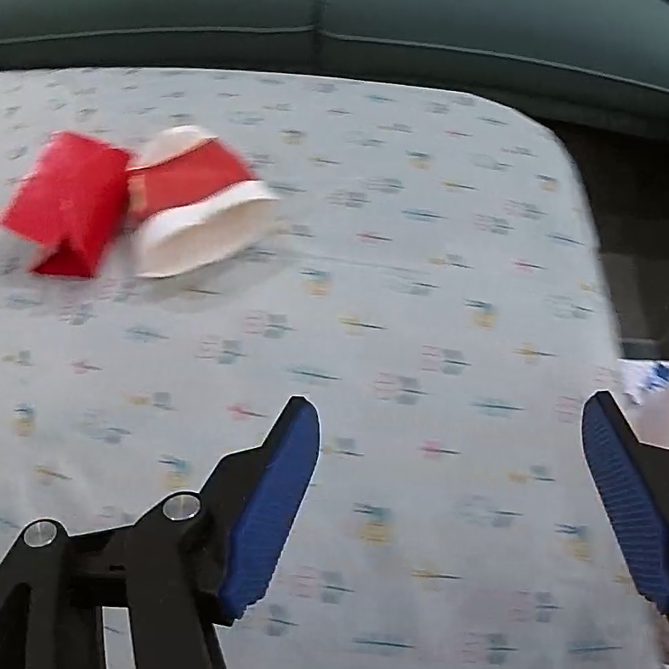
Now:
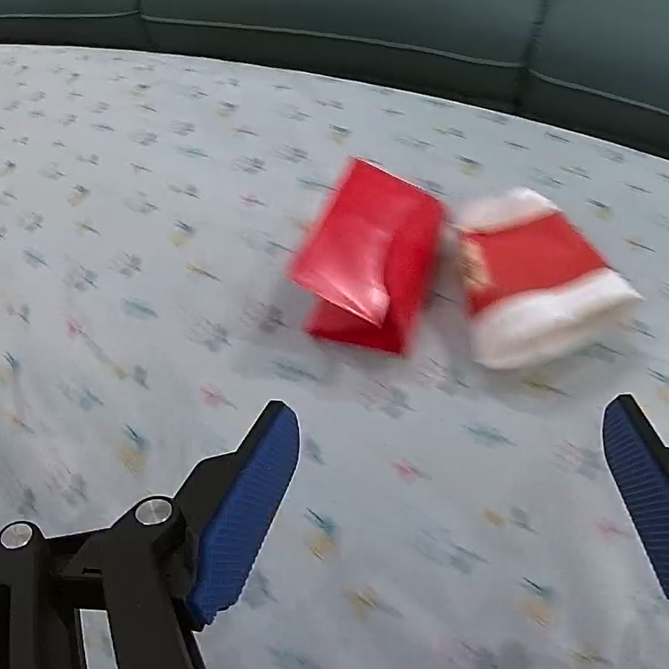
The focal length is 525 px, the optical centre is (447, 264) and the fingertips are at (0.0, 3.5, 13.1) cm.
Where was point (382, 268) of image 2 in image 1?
[66, 210]
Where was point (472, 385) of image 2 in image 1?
[139, 294]
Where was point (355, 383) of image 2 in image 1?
[58, 304]
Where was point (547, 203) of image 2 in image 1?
[204, 134]
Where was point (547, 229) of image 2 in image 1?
[202, 156]
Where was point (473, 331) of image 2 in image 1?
[132, 248]
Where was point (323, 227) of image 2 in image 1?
[26, 186]
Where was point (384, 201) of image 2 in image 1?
[72, 157]
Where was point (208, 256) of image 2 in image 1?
out of view
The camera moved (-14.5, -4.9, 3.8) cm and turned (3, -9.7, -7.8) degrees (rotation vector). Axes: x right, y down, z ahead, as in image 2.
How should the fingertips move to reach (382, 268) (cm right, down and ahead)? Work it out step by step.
In image 1: (66, 210)
Lens distortion: too large to triangulate
Depth ~ 24.6 cm
Right of the camera = (x - centre x) * depth / focal length = (382 - 447) * 24.6 / 525 = -3.0 cm
Down from the camera = (y - centre y) * depth / focal length = (268 - 264) * 24.6 / 525 = 0.2 cm
Offset = (right, down, depth) - fingertips = (-3.0, 0.2, 24.6) - (0.0, 3.5, 13.1) = (-3.0, -3.3, 11.5) cm
Would closing now pinch that exact spot? no
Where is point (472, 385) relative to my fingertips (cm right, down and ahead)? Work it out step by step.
In image 1: (139, 294)
Lens distortion: too large to triangulate
Depth ~ 25.4 cm
Right of the camera = (x - centre x) * depth / focal length = (472 - 447) * 25.4 / 525 = 1.2 cm
Down from the camera = (y - centre y) * depth / focal length = (385 - 264) * 25.4 / 525 = 5.9 cm
Offset = (right, down, depth) - fingertips = (1.2, 5.9, 25.4) - (0.0, 3.5, 13.1) = (1.2, 2.4, 12.3) cm
Would closing now pinch that exact spot? no
